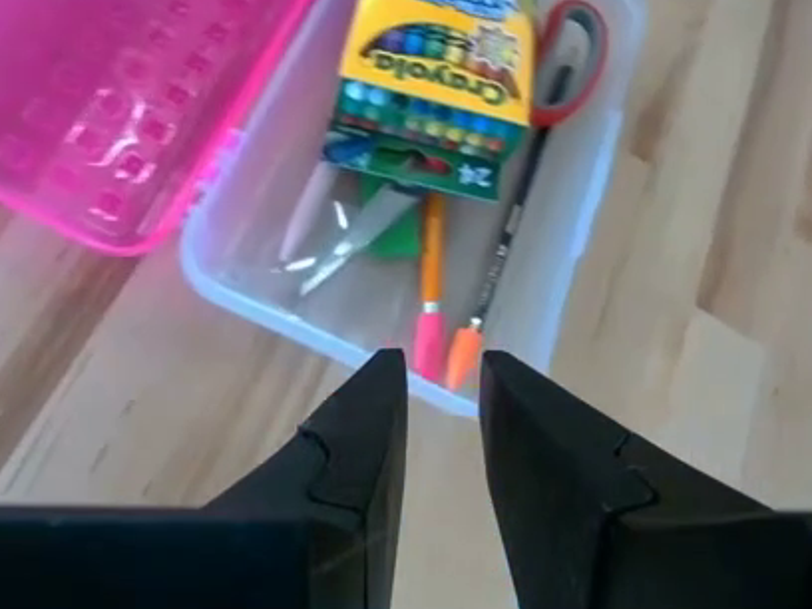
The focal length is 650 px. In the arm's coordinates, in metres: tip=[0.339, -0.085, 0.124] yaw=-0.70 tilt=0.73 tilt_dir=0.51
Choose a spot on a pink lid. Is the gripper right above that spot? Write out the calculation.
Pink lid: pixel (46, 42)
Spot straight below the gripper: (311, 440)
Offset right in the image ~ -0.109 m
Offset up in the image ~ 0.143 m
Image right, in the arm's axes = (cos(yaw), sin(yaw)) = (cos(-0.70), sin(-0.70)) = (0.765, -0.644)
Image up, in the arm's axes = (-sin(yaw), cos(yaw)) = (0.644, 0.765)
Move = offset right * image right + offset up * image up = -0.109 * (0.765, -0.644) + 0.143 * (0.644, 0.765) = (0.009, 0.180) m
Target = tip + move = (0.339, -0.085) + (0.009, 0.180) = (0.348, 0.095) m
Length of the move = sqrt(0.009**2 + 0.180**2) = 0.180 m
Lined up (within 0.02 m)? 0.180 >= 0.02, so no
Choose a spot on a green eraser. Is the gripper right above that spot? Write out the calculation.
Green eraser: pixel (397, 245)
Spot straight below the gripper: (311, 440)
Offset right in the image ~ 0.029 m
Offset up in the image ~ 0.076 m
Image right, in the arm's axes = (cos(yaw), sin(yaw)) = (cos(-0.70), sin(-0.70)) = (0.765, -0.644)
Image up, in the arm's axes = (-sin(yaw), cos(yaw)) = (0.644, 0.765)
Move = offset right * image right + offset up * image up = 0.029 * (0.765, -0.644) + 0.076 * (0.644, 0.765) = (0.071, 0.039) m
Target = tip + move = (0.339, -0.085) + (0.071, 0.039) = (0.410, -0.046) m
Length of the move = sqrt(0.071**2 + 0.039**2) = 0.081 m
Lined up (within 0.02 m)? 0.081 >= 0.02, so no
